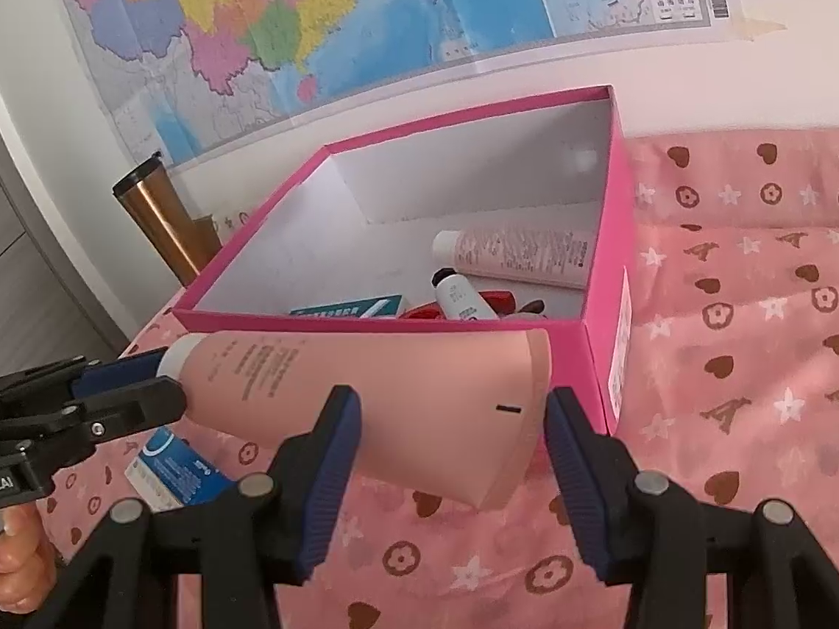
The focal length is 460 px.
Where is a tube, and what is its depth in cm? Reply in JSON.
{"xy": [558, 258], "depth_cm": 30.9}
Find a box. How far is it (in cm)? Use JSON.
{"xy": [349, 228], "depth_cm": 47.3}
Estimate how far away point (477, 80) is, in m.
0.38
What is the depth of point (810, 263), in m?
0.24
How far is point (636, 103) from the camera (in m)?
0.34
